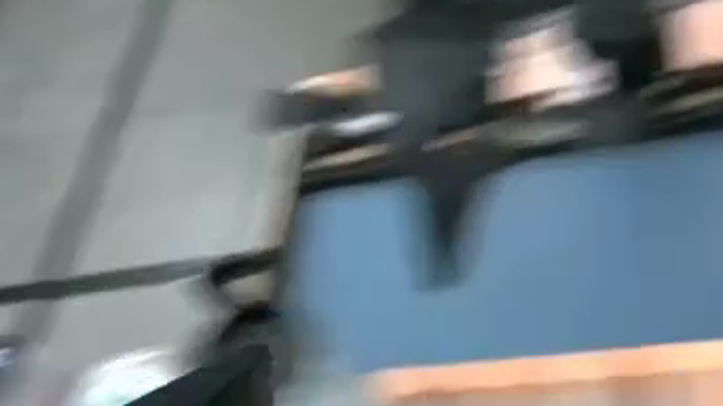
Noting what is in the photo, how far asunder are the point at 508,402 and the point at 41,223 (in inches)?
87.08

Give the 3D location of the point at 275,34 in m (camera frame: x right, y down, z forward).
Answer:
(-0.287, -0.577, 2.481)

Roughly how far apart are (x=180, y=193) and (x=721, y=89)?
1758 mm

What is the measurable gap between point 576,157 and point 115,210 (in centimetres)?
182.0

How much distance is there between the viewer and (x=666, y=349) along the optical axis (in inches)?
14.73

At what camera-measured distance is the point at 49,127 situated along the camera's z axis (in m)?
2.648

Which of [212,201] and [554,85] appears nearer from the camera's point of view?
[554,85]

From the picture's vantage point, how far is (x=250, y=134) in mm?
2190

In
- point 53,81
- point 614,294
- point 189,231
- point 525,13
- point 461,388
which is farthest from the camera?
point 53,81

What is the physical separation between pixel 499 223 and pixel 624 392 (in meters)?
0.297

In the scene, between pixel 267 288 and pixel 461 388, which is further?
pixel 267 288

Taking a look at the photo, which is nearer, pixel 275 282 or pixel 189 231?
pixel 275 282

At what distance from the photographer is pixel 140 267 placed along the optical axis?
6.579ft

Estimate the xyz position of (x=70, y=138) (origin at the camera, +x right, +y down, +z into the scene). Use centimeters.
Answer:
(-100.6, -21.8, 255.4)

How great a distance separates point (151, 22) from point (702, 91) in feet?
8.440

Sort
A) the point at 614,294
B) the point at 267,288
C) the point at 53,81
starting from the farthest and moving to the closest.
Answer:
1. the point at 53,81
2. the point at 267,288
3. the point at 614,294

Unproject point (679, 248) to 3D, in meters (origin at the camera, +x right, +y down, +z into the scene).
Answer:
(0.275, 0.039, 0.562)

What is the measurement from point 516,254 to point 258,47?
200.0cm

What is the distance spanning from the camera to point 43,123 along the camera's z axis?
2.686 meters

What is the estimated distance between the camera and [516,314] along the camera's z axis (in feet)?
1.916

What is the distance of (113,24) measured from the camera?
296.3 cm

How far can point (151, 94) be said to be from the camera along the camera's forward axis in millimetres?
2540

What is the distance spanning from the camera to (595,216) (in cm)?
61.5
